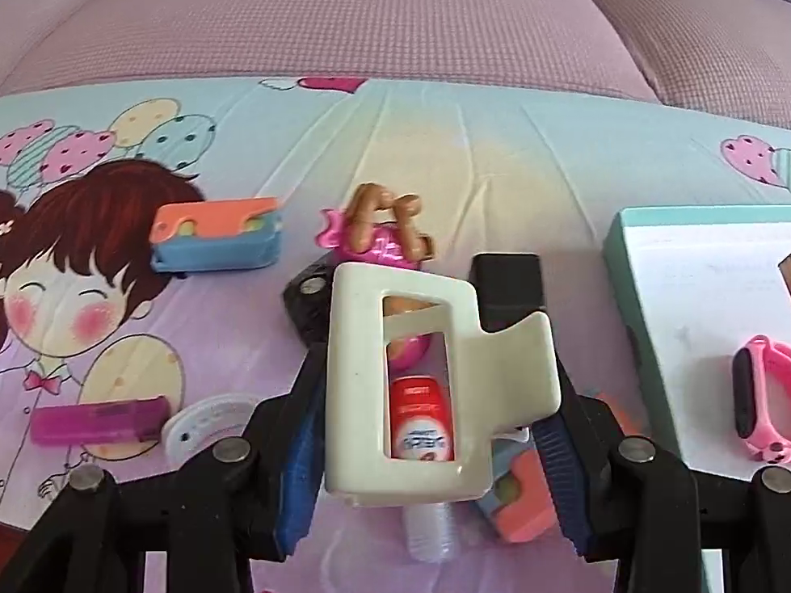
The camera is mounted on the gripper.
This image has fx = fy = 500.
is the white plastic clip at <503, 383> thinner than 3cm across
[A] No
[B] Yes

A

